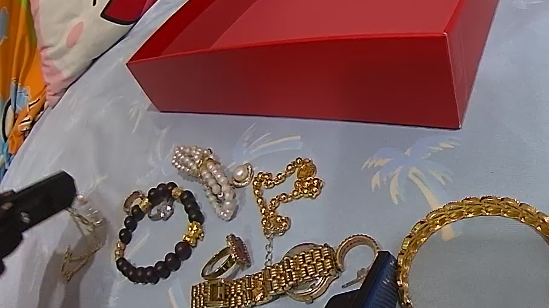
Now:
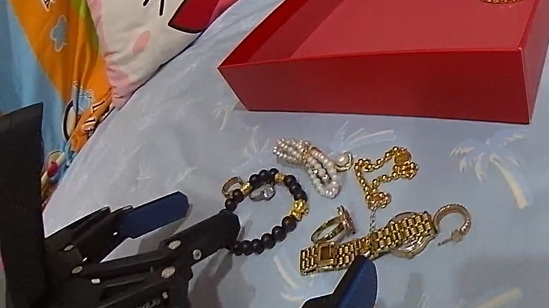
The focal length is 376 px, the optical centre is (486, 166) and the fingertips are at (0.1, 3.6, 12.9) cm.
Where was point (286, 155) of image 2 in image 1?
[183, 167]
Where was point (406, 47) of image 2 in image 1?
[327, 36]
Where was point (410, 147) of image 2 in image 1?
[316, 158]
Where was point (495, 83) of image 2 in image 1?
[417, 75]
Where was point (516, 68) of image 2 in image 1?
[441, 56]
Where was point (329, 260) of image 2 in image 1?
[219, 301]
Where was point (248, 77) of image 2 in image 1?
[158, 73]
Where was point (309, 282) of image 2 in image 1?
out of view
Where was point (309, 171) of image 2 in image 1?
[204, 186]
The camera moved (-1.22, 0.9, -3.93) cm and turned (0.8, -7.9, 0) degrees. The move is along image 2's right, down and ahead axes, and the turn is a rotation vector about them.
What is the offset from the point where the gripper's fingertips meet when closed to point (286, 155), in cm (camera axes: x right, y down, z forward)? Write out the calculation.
Match in image 1: (183, 167)
Lens distortion: too large to triangulate
Depth: about 20.9 cm
Right of the camera: about -12.4 cm
Down from the camera: about -0.7 cm
From the fingertips = (right, down, depth) - fingertips = (-12.4, -0.7, 20.9) - (0.1, 3.6, 12.9) = (-12.5, -4.3, 8.0) cm
Between the fingers? no
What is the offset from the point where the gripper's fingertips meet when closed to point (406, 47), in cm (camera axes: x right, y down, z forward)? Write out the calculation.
Match in image 1: (327, 36)
Lens distortion: too large to triangulate
Depth: about 27.7 cm
Right of the camera: about -6.2 cm
Down from the camera: about -9.3 cm
From the fingertips = (right, down, depth) - fingertips = (-6.2, -9.3, 27.7) - (0.1, 3.6, 12.9) = (-6.3, -12.9, 14.8) cm
Between the fingers? no
